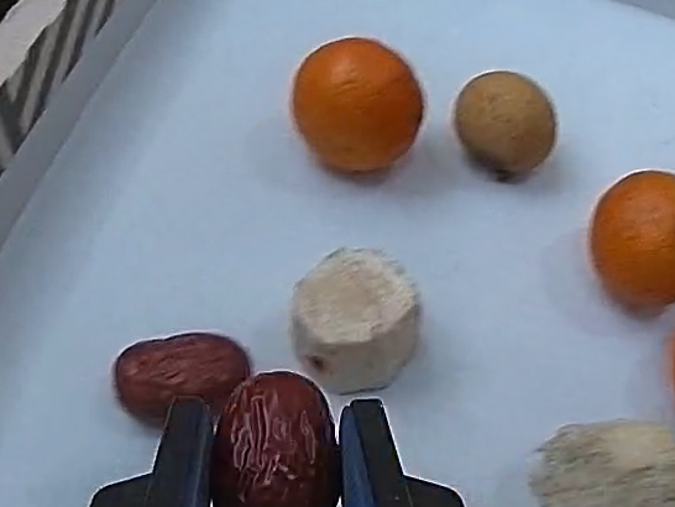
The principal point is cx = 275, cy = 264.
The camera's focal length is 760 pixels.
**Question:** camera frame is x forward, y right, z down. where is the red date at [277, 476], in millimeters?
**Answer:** (109, 1, 34)

